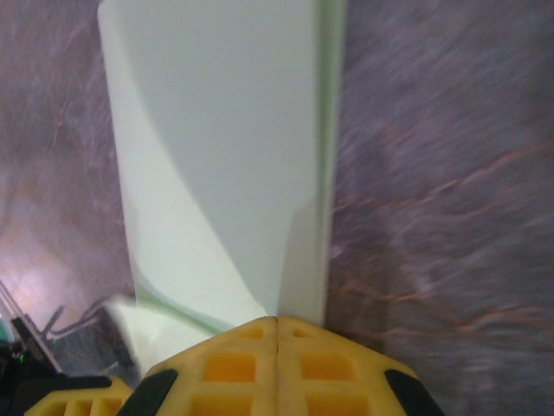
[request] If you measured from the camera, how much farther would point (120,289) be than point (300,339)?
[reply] About 0.096 m.
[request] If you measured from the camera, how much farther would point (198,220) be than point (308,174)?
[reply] About 0.032 m.
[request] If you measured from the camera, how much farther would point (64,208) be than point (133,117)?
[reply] About 0.084 m.
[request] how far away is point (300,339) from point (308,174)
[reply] About 0.037 m.
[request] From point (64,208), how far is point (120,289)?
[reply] About 0.073 m.
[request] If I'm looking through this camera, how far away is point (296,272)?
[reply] About 0.083 m.
